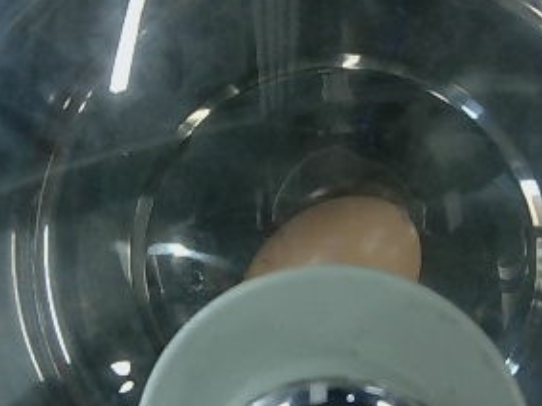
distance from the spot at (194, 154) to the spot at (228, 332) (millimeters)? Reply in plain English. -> The actual distance between the spot at (194, 154) and the spot at (228, 332) is close to 134 millimetres.
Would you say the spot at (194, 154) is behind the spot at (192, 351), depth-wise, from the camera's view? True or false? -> True.
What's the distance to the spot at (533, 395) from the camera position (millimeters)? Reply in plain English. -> The spot at (533, 395) is at a depth of 282 millimetres.
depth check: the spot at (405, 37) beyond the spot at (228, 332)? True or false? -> True.
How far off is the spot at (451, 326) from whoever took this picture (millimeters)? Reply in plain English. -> Seen from the camera, the spot at (451, 326) lies at a depth of 158 millimetres.
